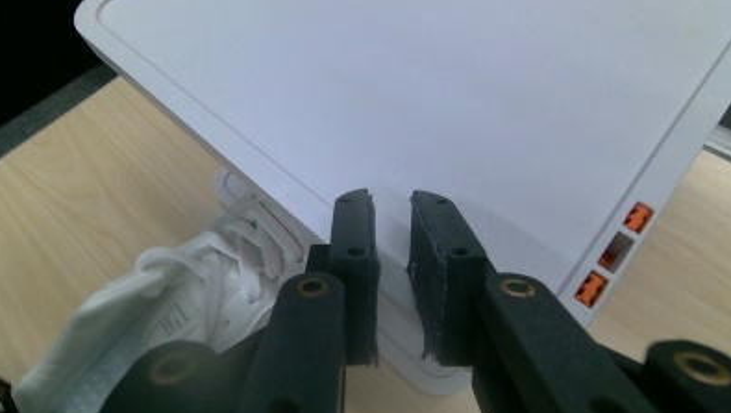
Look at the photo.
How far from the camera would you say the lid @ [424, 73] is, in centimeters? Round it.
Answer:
Looks like 15 cm.
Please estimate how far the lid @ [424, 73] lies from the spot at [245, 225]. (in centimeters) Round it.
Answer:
They're about 20 cm apart.
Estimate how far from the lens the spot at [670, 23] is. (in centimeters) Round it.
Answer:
16 cm.
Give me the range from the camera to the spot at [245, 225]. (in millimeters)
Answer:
The spot at [245, 225] sits about 303 mm away.
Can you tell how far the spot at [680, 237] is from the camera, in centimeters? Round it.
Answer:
It's about 30 cm away.
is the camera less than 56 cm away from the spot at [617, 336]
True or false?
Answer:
true
